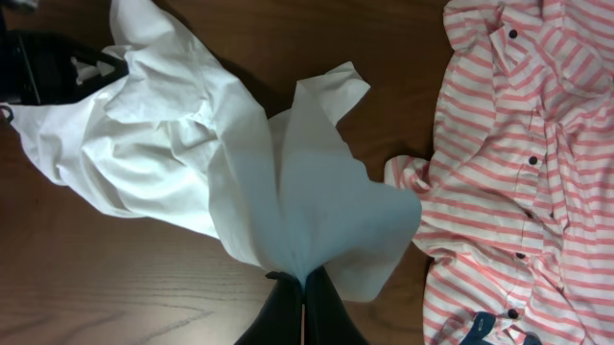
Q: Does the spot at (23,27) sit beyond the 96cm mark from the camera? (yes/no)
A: no
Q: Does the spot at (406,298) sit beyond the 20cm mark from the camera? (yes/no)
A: yes
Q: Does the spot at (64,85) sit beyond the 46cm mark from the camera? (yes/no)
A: no
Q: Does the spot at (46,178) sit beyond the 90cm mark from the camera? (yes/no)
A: no
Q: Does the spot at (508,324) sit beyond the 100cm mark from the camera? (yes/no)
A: no
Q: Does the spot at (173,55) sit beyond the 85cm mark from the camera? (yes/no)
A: no
